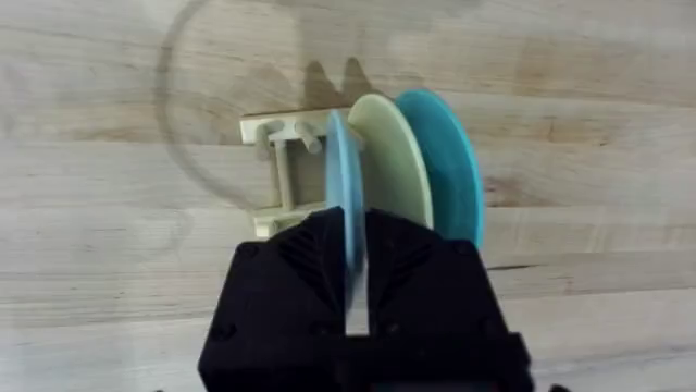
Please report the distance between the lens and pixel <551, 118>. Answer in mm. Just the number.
314

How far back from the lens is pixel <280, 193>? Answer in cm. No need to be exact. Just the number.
29

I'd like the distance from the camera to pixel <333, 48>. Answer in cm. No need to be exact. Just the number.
26

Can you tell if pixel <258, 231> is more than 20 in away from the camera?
no

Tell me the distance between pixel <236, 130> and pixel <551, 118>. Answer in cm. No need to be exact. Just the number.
24

